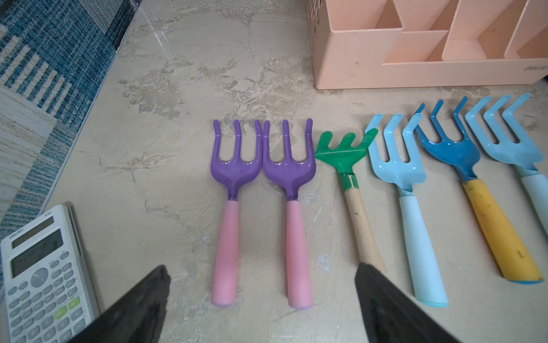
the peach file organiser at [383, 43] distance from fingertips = 278 mm
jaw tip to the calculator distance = 270 mm
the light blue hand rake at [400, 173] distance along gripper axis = 158 mm
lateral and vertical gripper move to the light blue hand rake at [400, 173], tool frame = right by 176 mm, then down by 32 mm
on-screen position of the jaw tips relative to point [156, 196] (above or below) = below
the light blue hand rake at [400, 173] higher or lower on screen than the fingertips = higher
